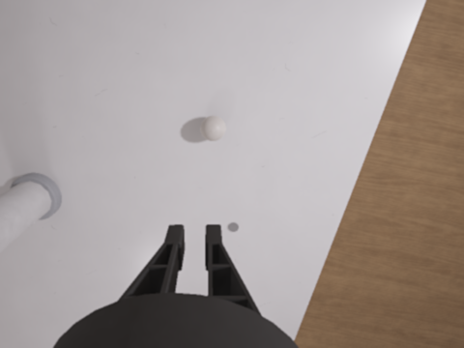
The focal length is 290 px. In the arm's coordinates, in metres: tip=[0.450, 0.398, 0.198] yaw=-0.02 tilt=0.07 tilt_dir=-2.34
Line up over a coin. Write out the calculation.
Coin: pixel (233, 226)
Going straight down, the gripper lands at: (212, 135)
Offset right in the image ≈ 0.038 m
Offset up in the image ≈ -0.185 m
Image right, in the arm's axes = (cos(yaw), sin(yaw)) = (cos(-0.02), sin(-0.02)) = (1.000, -0.020)
Image up, in the arm's axes = (-sin(yaw), cos(yaw)) = (0.020, 1.000)
Move = offset right × image right + offset up × image up = 0.038 × (1.000, -0.020) + (-0.185) × (0.020, 1.000) = (0.034, -0.186) m
Goal = tip + move = (0.450, 0.398) + (0.034, -0.186) = (0.484, 0.212) m
Distance to move = √(0.034² + (-0.186)²) = 0.189 m
Lined up before moving (within 0.02 m)? 0.189 ≥ 0.02, so no
